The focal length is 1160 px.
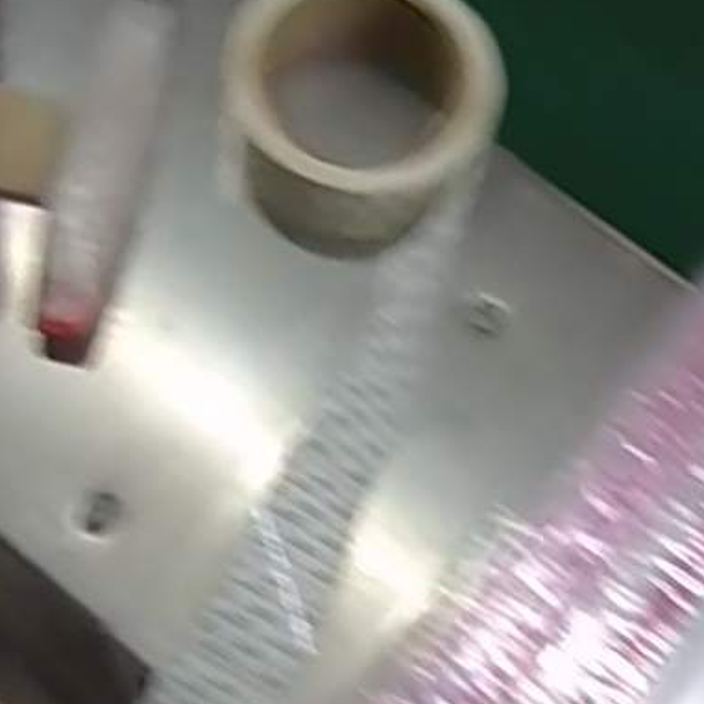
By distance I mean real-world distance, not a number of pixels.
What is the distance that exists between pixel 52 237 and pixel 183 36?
10.6 cm

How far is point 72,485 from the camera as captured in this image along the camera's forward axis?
15.97 inches

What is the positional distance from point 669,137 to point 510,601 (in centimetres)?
60.2

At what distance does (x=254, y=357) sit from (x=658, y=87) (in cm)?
57.8

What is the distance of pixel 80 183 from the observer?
0.418 m

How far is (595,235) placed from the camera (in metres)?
0.447

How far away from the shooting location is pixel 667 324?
0.434m

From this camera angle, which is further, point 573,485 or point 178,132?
point 178,132

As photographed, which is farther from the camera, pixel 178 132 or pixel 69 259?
pixel 178 132

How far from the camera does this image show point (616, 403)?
41.2cm

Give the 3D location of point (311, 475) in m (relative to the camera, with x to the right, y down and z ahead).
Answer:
(-0.014, 0.042, 0.394)

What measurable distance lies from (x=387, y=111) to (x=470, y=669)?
230mm

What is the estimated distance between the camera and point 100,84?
444 mm

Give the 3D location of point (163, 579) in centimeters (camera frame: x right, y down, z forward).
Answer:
(-6.5, 7.8, 39.8)

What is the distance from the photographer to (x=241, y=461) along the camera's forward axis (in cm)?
40.9

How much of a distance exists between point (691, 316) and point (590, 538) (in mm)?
98

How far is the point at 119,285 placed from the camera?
43.6 cm

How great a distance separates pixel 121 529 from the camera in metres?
0.400

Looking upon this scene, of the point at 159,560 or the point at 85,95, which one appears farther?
the point at 85,95

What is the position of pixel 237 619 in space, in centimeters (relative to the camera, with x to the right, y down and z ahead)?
(-3.8, 8.8, 37.9)

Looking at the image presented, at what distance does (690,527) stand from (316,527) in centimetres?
12.6
